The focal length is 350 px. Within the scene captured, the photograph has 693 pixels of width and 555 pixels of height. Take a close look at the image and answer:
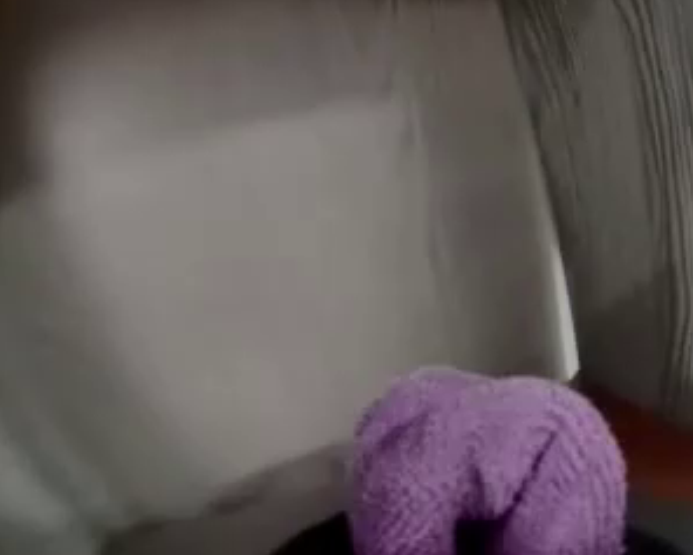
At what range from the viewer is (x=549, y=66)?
130 mm

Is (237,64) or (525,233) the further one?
(525,233)

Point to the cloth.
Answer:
[490, 490]

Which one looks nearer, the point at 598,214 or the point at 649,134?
the point at 649,134

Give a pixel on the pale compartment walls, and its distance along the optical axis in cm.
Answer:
(661,120), 8.9 cm

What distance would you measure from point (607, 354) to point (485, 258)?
3.37 inches

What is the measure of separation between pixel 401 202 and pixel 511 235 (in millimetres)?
64

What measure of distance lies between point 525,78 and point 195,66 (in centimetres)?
14.5

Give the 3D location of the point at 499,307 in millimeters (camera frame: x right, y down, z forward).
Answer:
(80, 16, 172)

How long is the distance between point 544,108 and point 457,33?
5.5 cm

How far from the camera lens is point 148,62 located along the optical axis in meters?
0.113

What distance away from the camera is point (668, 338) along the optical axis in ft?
0.365

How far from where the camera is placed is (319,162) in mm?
138

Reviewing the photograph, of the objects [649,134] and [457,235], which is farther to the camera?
[457,235]

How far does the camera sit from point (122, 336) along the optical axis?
0.125m

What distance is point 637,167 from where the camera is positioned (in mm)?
105

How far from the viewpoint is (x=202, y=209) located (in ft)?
0.419

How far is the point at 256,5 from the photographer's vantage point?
11.9cm

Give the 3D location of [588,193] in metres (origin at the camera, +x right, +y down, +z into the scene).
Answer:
(0.108, -0.041, 0.134)
